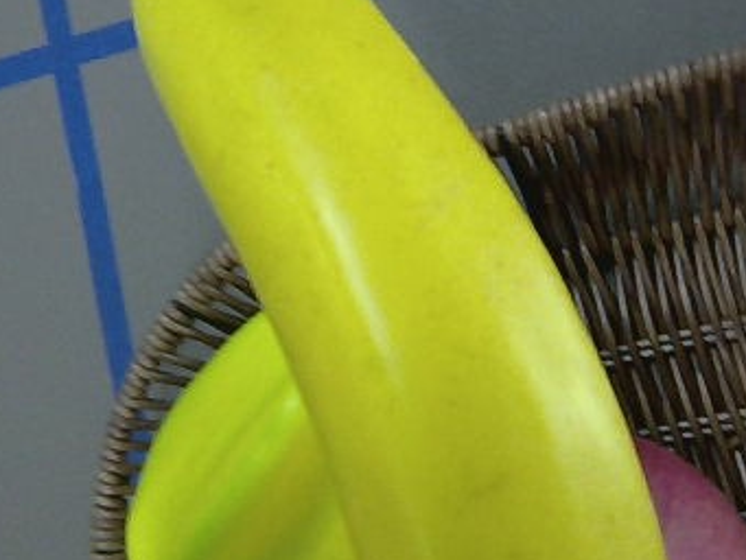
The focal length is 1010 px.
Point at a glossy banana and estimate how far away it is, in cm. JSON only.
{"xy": [475, 440], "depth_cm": 9.5}
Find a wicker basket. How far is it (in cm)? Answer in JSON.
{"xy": [694, 193], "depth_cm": 26.4}
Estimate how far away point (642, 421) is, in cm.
27.3
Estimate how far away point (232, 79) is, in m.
0.115
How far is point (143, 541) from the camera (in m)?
0.239
